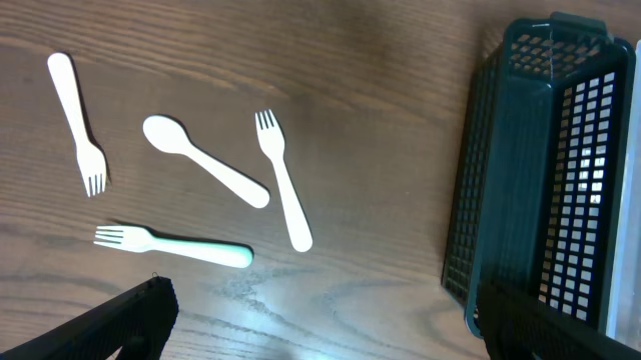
Q1. How far is the spoon located at x=165, y=134 from where the fingertips are, in cm?
A1. 32 centimetres

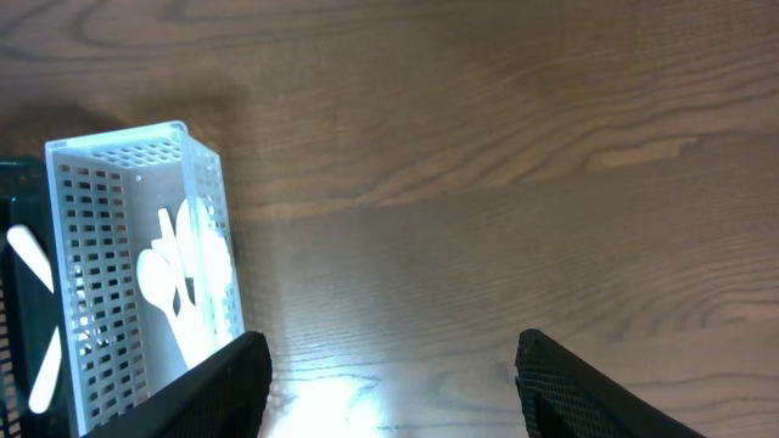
Q2. How far is the white container located at x=125, y=174 from where the fingertips are, in cm?
A2. 43 centimetres

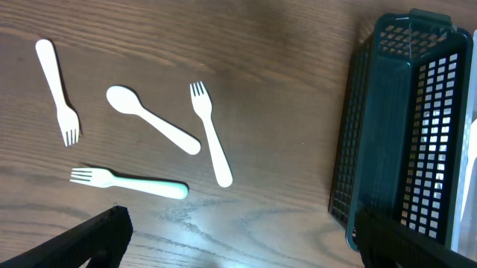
Q3. How far is the fork located at x=68, y=121 from where the fingertips are, in cm?
A3. 35 centimetres

